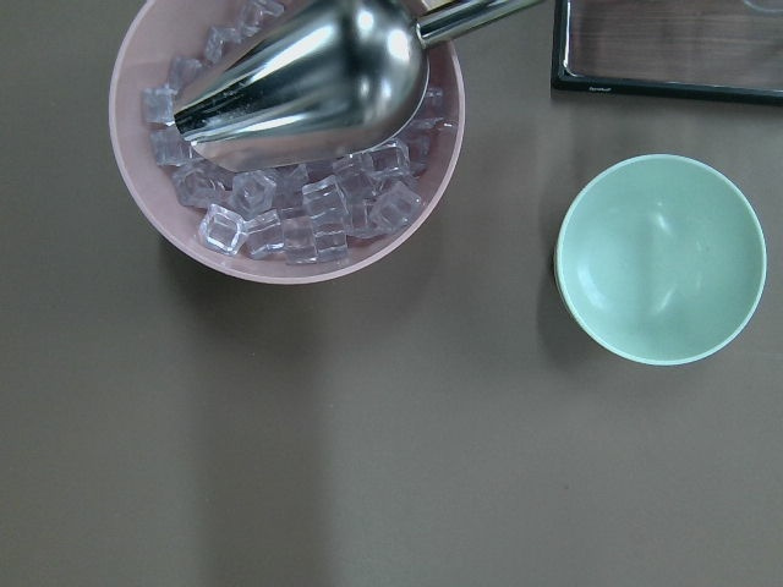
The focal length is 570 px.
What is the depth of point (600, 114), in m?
0.42
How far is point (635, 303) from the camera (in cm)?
40.6
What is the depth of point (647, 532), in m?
0.41
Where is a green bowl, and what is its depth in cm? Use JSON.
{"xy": [661, 257], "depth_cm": 40.6}
